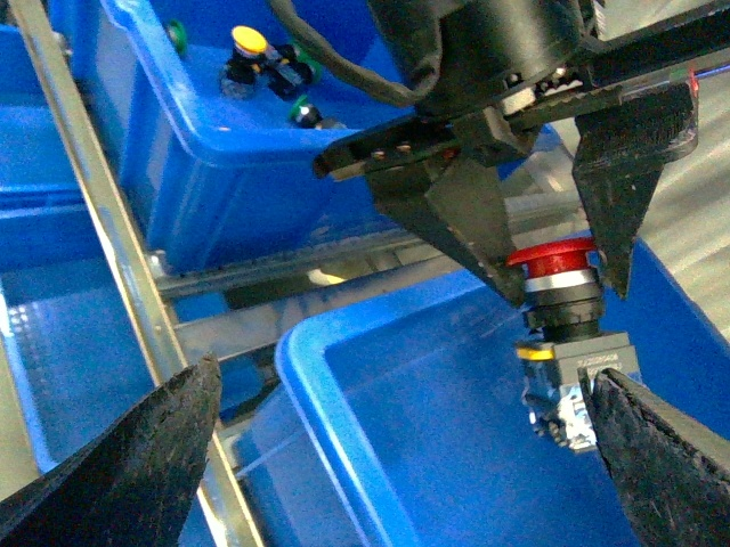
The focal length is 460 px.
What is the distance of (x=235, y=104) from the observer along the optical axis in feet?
1.75

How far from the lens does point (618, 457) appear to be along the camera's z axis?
0.09 m

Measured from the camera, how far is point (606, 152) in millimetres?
151

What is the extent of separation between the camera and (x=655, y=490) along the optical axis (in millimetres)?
80

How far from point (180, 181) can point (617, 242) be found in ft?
0.85

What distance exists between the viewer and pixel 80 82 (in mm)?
433

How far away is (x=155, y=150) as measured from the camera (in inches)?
12.69

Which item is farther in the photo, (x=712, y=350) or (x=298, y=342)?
(x=712, y=350)

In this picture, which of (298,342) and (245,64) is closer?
(298,342)

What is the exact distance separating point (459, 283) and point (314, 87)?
0.42 m

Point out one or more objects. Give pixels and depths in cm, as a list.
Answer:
- red mushroom-capped switch [552,253]: 18.5 cm

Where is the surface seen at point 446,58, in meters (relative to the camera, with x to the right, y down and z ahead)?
(0.025, -0.068, 0.140)

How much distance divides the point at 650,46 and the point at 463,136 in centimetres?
5.8

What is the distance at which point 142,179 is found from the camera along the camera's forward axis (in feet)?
1.19

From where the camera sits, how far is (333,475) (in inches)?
7.78

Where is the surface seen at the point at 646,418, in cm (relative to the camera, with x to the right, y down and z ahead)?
(5.1, 2.5, 8.1)

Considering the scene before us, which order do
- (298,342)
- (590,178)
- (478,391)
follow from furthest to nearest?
1. (478,391)
2. (298,342)
3. (590,178)

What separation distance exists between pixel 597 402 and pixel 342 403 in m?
0.13
